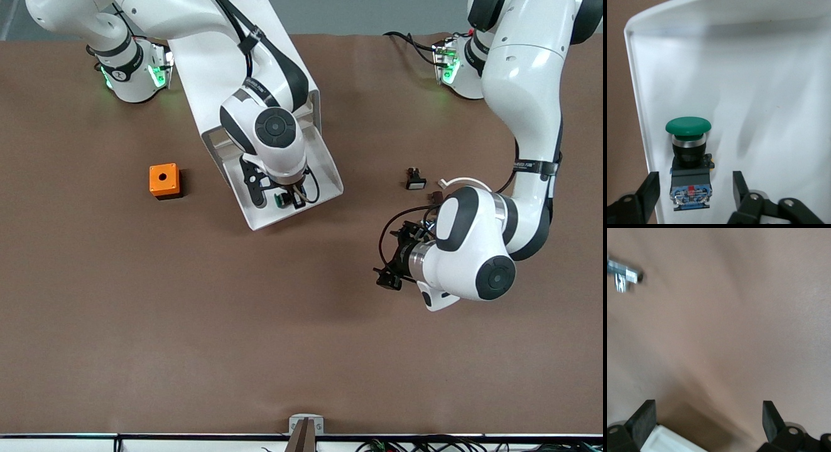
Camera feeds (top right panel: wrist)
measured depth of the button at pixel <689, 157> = 183 millimeters.
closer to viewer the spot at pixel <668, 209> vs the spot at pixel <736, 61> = The spot at pixel <736, 61>.
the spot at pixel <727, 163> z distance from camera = 241 millimeters.
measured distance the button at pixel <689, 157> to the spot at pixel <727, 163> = 75 millimeters.
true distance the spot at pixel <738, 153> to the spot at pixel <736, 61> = 118 millimeters.
